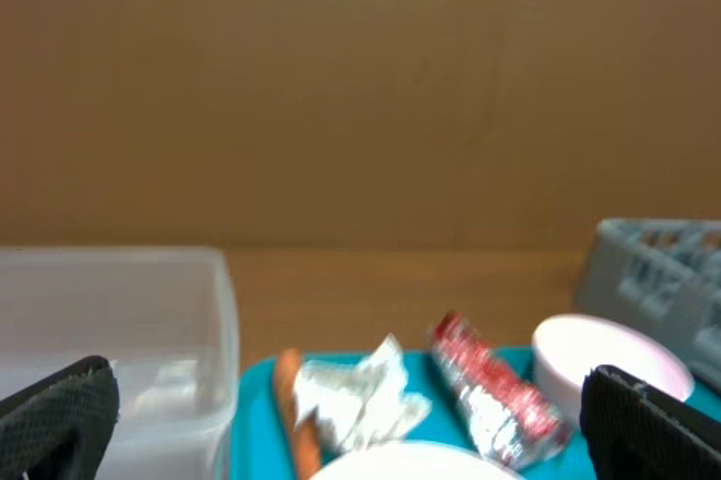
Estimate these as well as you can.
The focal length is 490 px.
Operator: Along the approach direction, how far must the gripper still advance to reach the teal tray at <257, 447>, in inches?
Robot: About 6.3in.
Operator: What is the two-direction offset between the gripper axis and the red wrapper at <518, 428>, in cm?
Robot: 12.0cm right; 22.0cm down.
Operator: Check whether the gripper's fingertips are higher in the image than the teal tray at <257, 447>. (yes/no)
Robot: Yes.
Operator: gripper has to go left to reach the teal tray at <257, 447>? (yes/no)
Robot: Yes.
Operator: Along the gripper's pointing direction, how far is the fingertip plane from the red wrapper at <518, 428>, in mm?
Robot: About 172mm.
